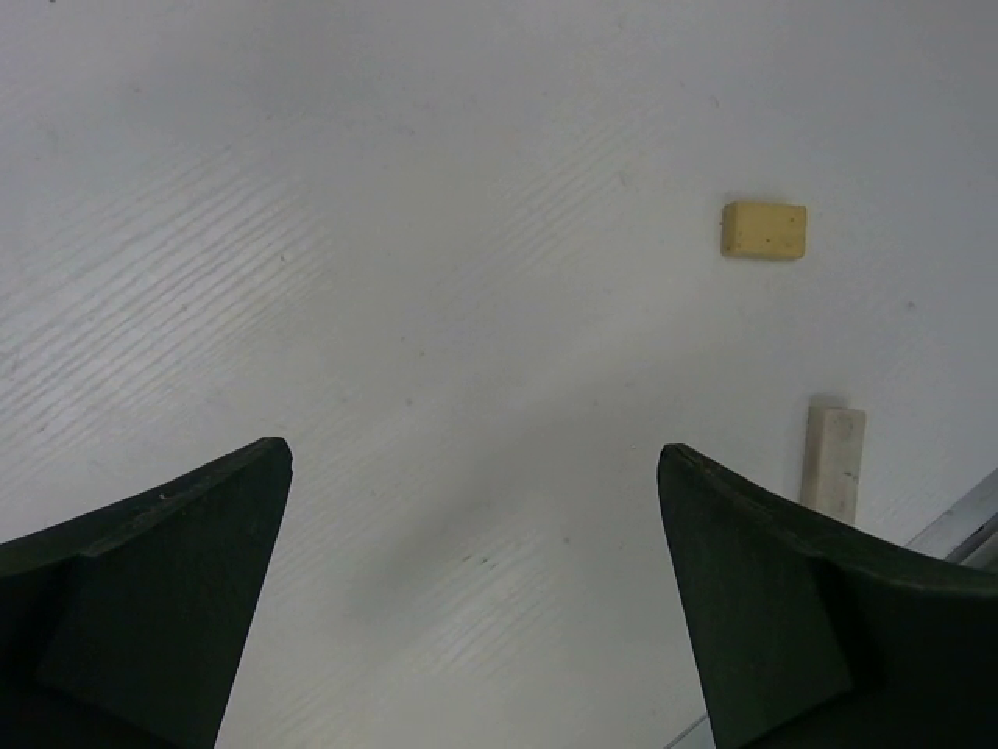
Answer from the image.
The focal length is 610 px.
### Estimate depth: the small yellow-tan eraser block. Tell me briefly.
253 mm from the camera.

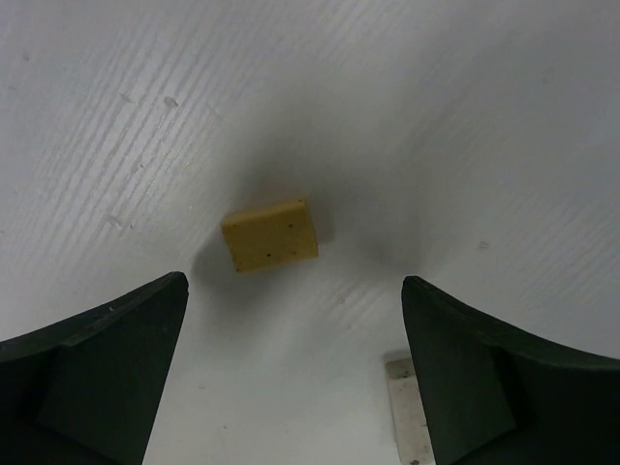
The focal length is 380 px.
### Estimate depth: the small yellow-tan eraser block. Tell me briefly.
139 mm from the camera.

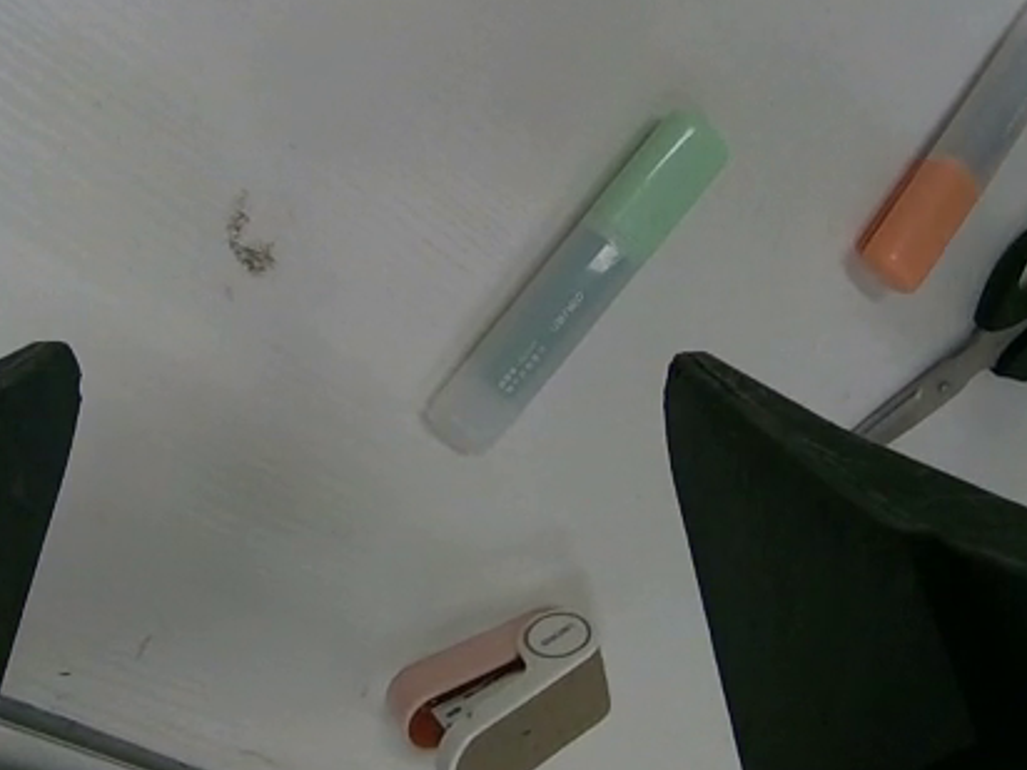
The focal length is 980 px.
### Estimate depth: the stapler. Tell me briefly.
279 mm from the camera.

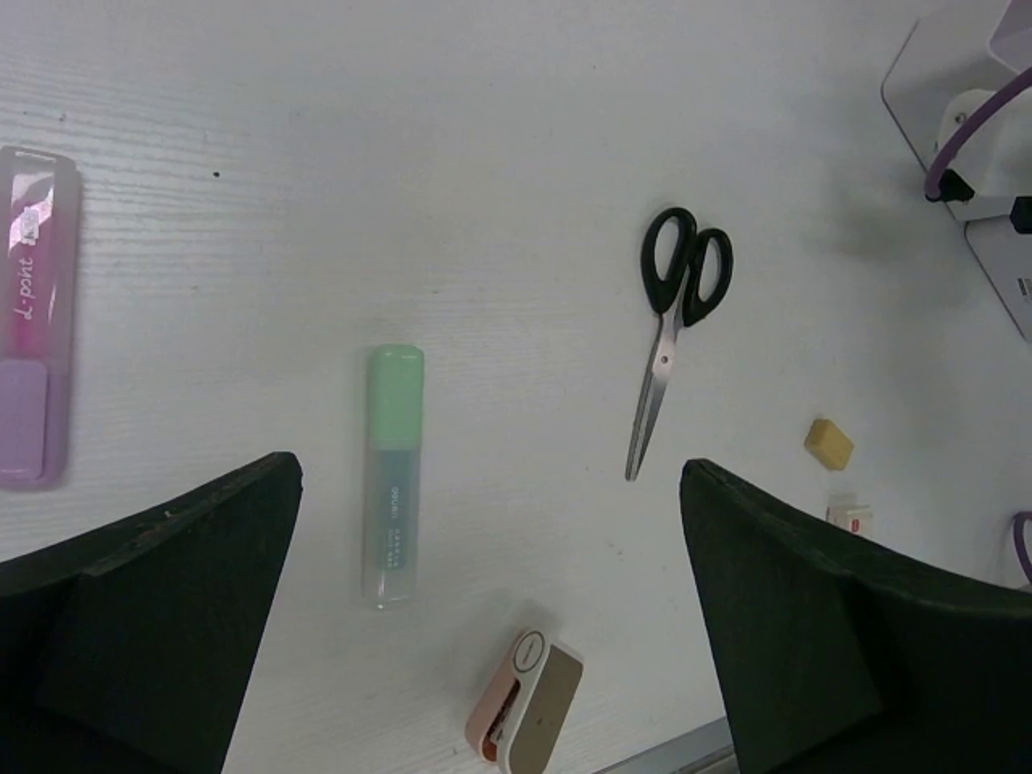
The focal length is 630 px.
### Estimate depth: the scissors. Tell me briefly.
358 mm from the camera.

